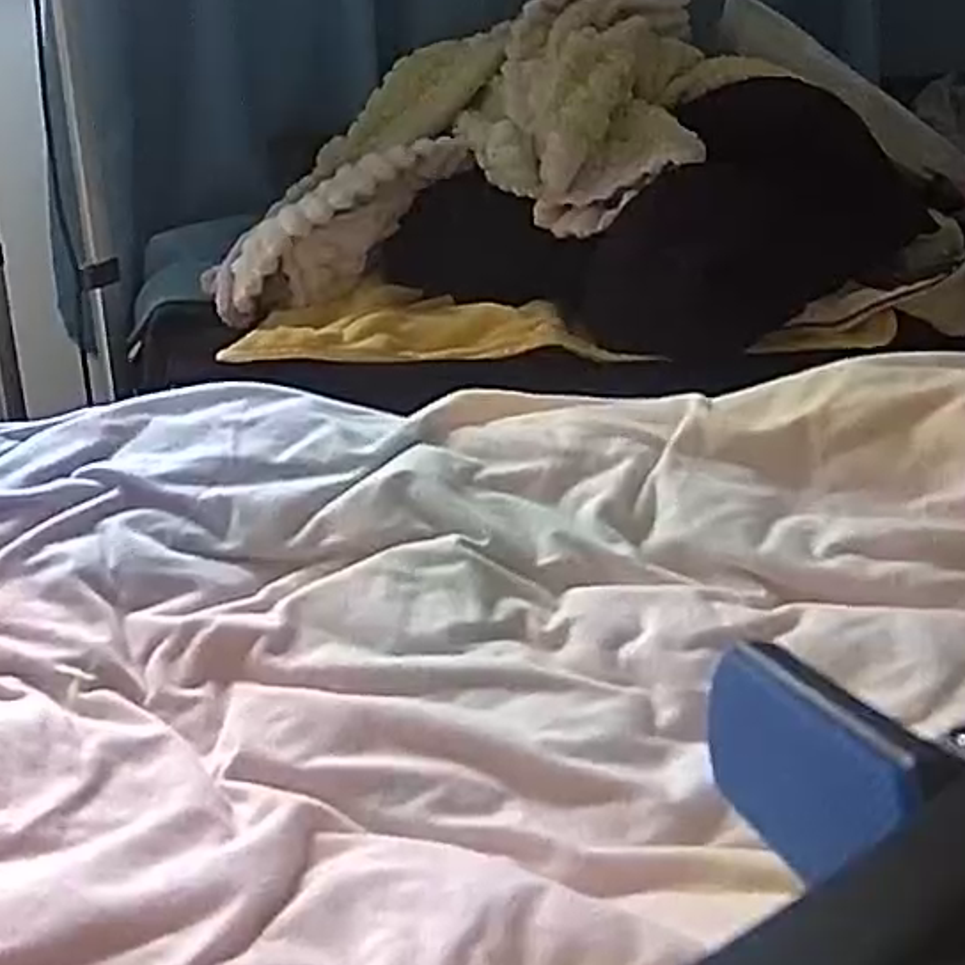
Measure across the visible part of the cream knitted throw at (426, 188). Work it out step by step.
Physical size ≈ 58.7 cm
Edges: (220, 311), (687, 34)
Apparent size = √((687 − 220)² + (311 − 34)²) = 543 px
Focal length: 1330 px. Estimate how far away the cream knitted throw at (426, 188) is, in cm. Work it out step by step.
Distance = focal length × physical size / apparent size = 1330 × 58.7 / 543 = 143.8 cm
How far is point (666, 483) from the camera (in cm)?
57.1
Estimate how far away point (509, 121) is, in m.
1.359
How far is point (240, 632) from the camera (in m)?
0.504
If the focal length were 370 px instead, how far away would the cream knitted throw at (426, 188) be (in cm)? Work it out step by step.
Distance = focal length × physical size / apparent size = 370 × 58.7 / 543 = 40.0 cm
